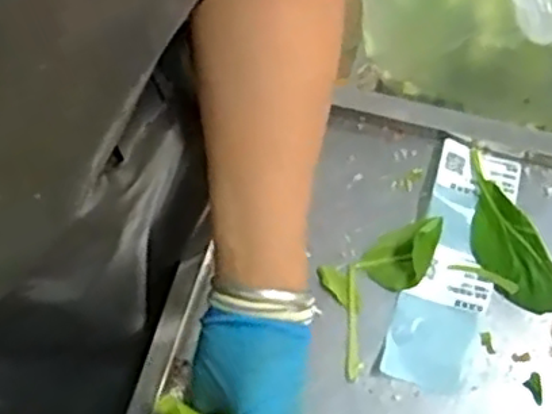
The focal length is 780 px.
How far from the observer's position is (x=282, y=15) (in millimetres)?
371

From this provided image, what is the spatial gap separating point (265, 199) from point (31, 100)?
0.614 feet

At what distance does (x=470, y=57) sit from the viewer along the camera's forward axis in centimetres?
68.8

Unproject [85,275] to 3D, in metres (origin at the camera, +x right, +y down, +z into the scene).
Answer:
(-0.104, 0.039, 0.430)

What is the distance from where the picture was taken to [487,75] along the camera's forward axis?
2.240 ft

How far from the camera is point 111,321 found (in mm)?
488

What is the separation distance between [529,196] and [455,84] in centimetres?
17.6

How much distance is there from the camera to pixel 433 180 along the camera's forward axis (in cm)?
57.3

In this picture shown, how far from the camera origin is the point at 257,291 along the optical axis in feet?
1.449

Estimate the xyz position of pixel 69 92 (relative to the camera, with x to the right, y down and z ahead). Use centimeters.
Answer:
(-6.4, -3.5, 25.3)

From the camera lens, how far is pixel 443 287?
55.1 cm

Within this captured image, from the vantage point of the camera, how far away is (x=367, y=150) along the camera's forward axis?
0.600 m

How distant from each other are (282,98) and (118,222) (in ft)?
0.376

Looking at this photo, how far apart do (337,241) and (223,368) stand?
160 mm

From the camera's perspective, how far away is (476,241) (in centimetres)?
56.0

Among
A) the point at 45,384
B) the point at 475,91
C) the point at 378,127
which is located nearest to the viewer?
the point at 45,384

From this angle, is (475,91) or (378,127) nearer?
(378,127)

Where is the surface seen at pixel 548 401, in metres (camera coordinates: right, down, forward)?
(0.189, 0.134, 0.516)

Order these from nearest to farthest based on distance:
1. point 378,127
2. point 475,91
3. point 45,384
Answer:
1. point 45,384
2. point 378,127
3. point 475,91

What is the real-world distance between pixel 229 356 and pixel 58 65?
242 millimetres

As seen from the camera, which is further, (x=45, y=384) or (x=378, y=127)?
(x=378, y=127)

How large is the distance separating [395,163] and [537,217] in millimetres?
113
